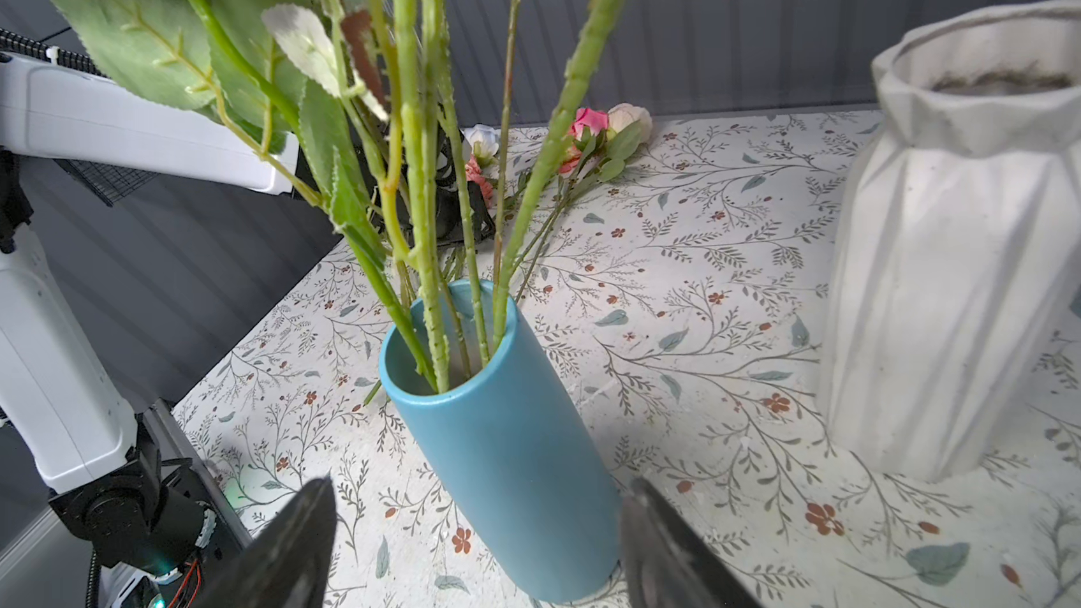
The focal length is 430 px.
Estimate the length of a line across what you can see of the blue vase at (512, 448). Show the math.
Actual size ≈ 7.8 cm
Opposite edges: (446, 488), (576, 410)
Size in pixels = √((576 − 446)² + (488 − 410)²) = 152 px
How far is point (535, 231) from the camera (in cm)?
59.1
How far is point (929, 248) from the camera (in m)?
0.17
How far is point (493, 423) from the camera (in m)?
0.18
